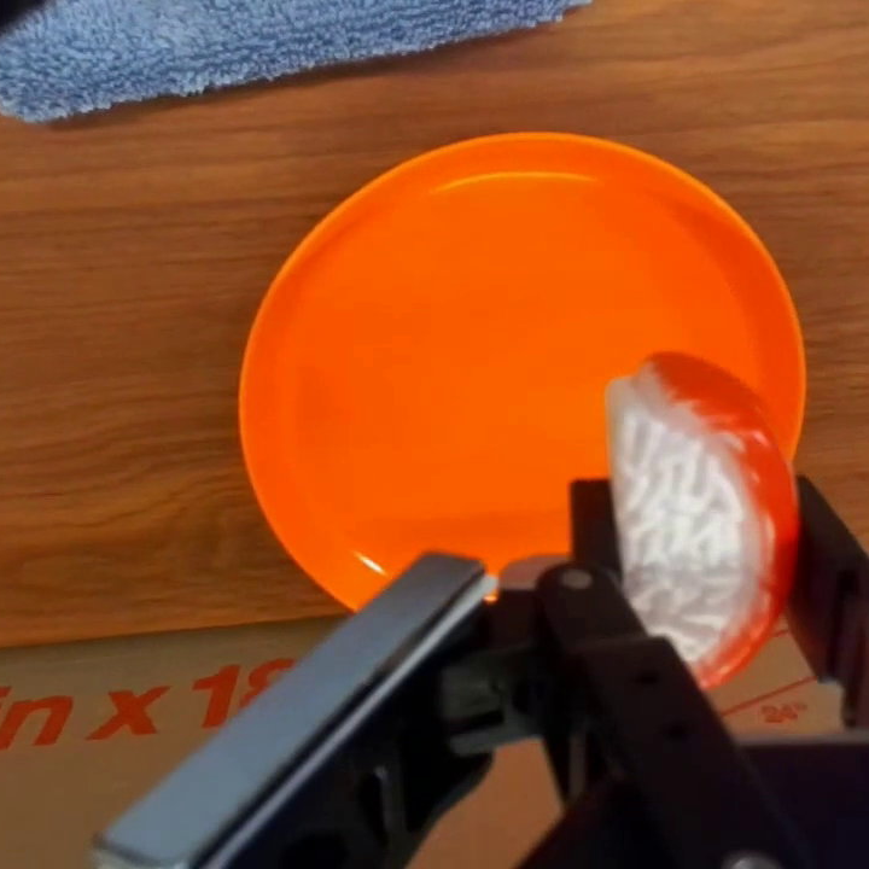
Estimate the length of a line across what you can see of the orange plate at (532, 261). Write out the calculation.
Real size ~ 17.8 cm
Edge pixels: (246, 460), (756, 238)
Size in the image = sqrt((756 - 246)**2 + (460 - 238)**2) = 556 px
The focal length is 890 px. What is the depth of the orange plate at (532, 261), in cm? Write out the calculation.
Depth = focal length * real size / size in the image = 890 * 17.8 / 556 = 28.5 cm
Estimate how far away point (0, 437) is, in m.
0.29
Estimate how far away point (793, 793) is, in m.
0.09
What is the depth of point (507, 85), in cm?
26.5
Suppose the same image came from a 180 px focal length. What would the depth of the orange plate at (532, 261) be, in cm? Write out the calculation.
Depth = focal length * real size / size in the image = 180 * 17.8 / 556 = 5.8 cm
